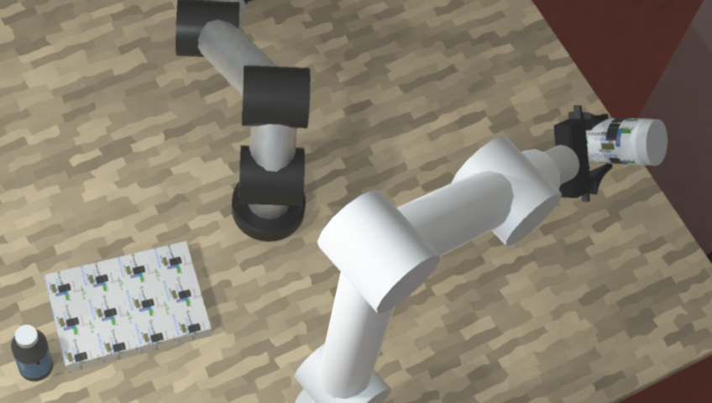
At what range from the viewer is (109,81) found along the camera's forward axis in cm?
219.7

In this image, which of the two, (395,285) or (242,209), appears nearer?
(395,285)

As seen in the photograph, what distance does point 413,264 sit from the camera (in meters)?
1.386

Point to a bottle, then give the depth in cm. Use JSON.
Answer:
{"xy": [32, 353], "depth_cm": 186.9}

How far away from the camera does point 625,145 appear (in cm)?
175.7

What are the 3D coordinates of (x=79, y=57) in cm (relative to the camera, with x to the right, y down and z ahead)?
(-46.1, -24.0, 221.2)

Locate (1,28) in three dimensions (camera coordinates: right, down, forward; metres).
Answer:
(-0.594, -0.290, 2.223)

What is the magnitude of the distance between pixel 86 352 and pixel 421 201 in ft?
2.282

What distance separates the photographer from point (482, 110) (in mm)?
2245

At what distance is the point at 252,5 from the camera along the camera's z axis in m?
2.295

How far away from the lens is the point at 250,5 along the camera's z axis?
229.5 cm

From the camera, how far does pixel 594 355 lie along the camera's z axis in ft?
6.759

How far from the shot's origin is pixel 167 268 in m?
2.021

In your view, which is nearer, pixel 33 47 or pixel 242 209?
pixel 242 209

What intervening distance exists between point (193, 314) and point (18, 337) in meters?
0.267

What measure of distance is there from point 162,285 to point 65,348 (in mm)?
172

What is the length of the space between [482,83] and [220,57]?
1.650 feet

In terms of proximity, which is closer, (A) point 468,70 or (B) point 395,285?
(B) point 395,285
